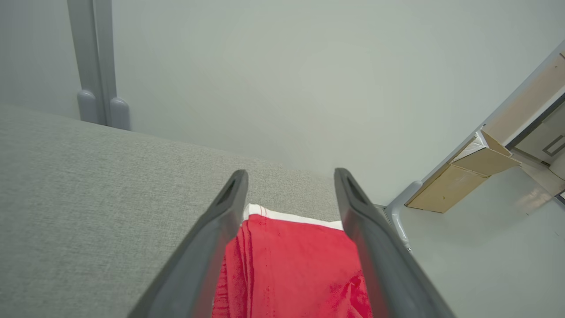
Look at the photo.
estimated depth of pixel (518, 94) (cm) = 60
nearer item, pixel (151, 37) vs the garment at (291, 265) = garment at (291, 265)
lens-to-pixel (318, 196) distance (cm) = 34
depth at pixel (148, 200) (cm) = 21
